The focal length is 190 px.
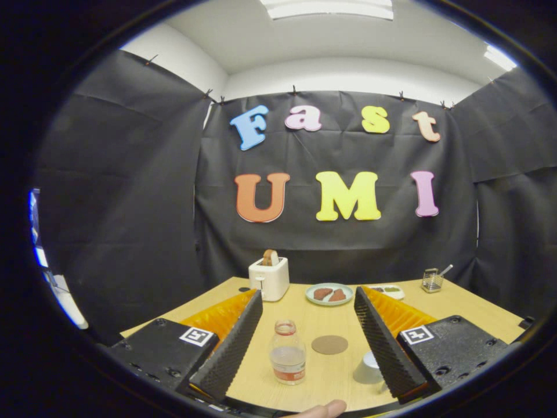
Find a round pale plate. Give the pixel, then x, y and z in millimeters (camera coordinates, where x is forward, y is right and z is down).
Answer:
[329,294], at (670, 193, 391)

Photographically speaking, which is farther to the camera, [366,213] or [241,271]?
[241,271]

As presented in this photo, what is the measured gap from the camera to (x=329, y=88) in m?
1.111

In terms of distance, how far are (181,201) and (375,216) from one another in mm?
1080

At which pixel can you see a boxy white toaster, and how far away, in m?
[269,277], 0.658 m

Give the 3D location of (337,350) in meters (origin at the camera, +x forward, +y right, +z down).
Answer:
(0.305, 0.121, 0.379)

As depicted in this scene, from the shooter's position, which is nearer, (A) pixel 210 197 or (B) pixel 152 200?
(B) pixel 152 200

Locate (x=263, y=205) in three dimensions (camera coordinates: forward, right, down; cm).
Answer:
(103.9, -8.2, -2.0)

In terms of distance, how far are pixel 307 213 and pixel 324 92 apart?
989 mm

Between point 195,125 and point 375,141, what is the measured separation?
1.154 metres

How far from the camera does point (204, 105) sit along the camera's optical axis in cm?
112.2

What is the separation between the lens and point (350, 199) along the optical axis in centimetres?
93.5

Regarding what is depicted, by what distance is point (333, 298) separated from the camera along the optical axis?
61.8 centimetres

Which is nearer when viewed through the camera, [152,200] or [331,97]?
[152,200]

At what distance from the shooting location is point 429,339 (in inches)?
1.64

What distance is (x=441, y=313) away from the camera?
34.5 centimetres

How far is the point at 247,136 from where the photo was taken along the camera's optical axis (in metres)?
1.140

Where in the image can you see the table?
(470, 305)

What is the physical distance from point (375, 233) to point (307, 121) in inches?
34.11

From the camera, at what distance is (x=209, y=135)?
116.3cm

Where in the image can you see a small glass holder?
(432, 280)
